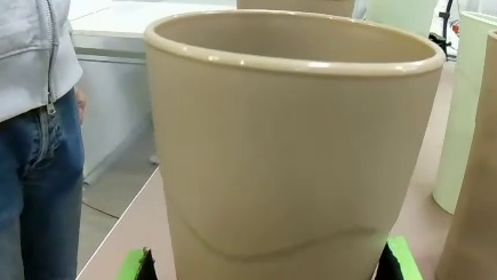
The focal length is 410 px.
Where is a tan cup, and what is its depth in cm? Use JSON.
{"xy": [290, 117], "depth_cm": 7.1}
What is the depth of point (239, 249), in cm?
9.2
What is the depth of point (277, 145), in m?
0.07
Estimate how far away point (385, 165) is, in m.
0.08
